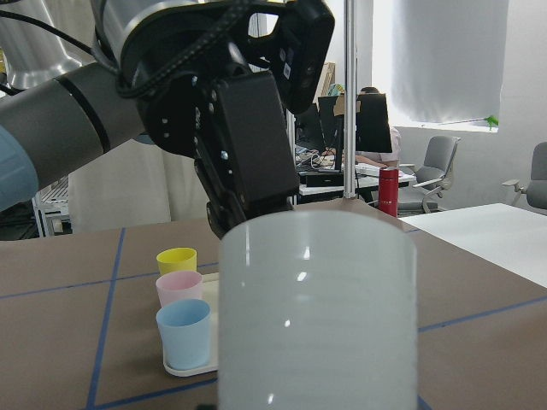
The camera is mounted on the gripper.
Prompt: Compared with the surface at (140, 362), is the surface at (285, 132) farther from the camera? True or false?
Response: False

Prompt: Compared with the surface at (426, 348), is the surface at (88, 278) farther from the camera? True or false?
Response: True

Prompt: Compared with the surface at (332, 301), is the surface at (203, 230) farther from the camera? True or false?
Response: True

